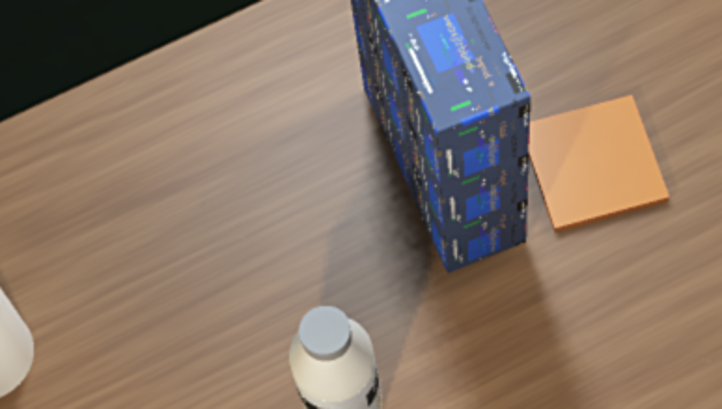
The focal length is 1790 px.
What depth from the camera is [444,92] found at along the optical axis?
3.361ft

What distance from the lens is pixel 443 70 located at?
1030 millimetres

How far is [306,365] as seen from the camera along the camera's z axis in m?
1.065

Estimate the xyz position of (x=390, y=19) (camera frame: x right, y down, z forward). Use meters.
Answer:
(0.017, -0.108, 1.047)

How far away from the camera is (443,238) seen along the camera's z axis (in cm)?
115.9

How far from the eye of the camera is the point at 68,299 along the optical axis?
3.997ft

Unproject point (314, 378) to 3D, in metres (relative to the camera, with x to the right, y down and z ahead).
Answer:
(-0.028, 0.103, 1.068)

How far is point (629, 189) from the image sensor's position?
1.213 metres

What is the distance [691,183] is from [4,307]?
46.4 centimetres

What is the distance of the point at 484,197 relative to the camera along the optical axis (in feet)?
3.666

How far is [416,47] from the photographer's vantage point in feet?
3.405
